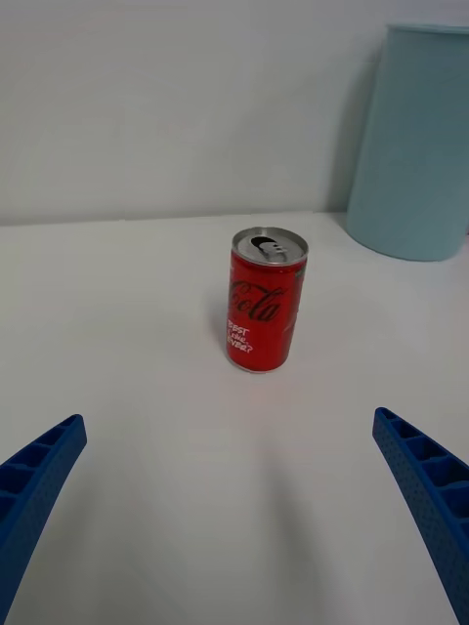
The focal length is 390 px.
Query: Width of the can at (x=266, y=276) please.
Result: Approx. 5 centimetres.
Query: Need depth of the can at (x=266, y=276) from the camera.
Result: Approx. 25 centimetres.
